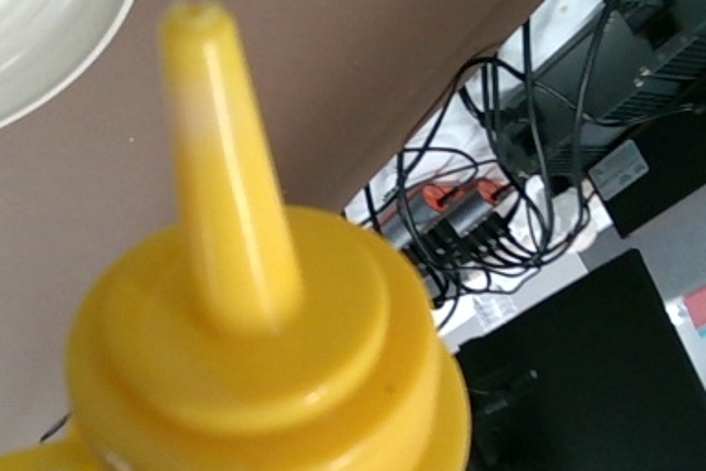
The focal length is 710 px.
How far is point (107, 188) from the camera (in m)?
0.418
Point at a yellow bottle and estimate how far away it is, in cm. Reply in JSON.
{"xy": [267, 392], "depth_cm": 6.4}
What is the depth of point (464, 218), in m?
0.710
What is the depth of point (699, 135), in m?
0.523
